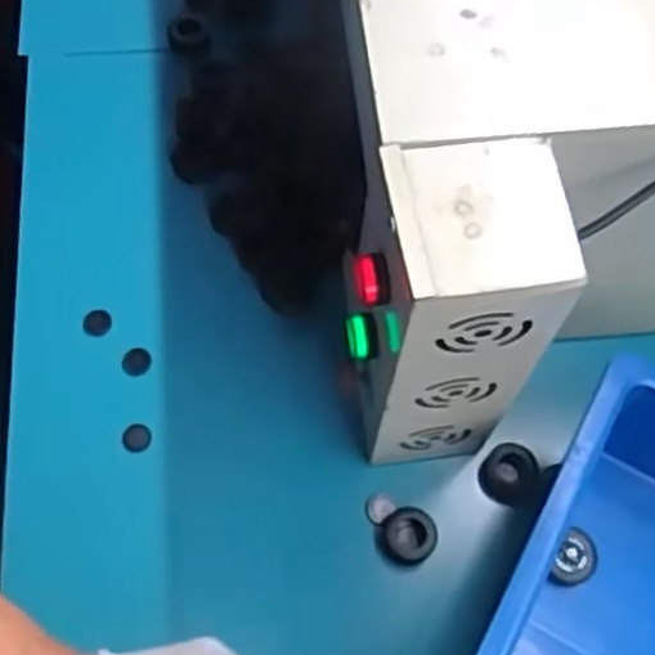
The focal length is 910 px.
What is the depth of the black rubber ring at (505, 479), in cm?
67.0
